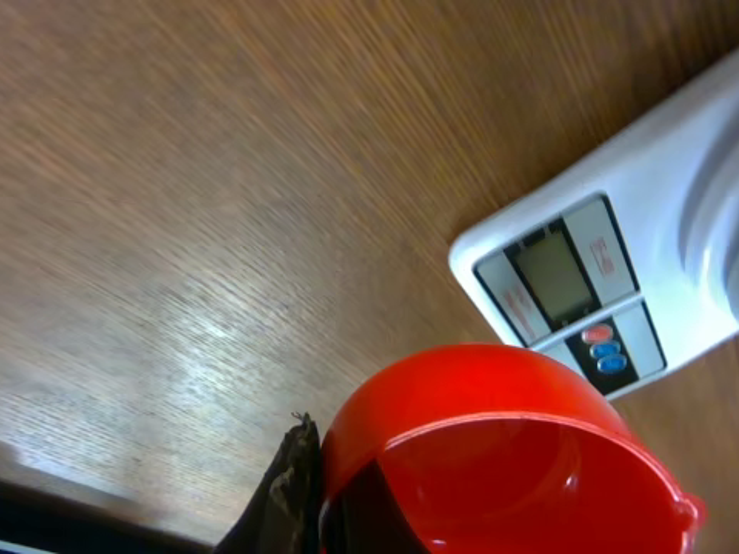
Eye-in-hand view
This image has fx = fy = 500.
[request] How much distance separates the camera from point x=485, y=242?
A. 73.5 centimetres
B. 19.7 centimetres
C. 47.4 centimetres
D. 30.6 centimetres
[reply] B
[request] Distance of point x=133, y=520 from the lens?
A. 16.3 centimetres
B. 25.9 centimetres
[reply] B
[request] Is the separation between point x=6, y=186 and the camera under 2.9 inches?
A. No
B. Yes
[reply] A
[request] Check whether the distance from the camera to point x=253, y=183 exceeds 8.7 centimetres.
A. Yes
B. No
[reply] A
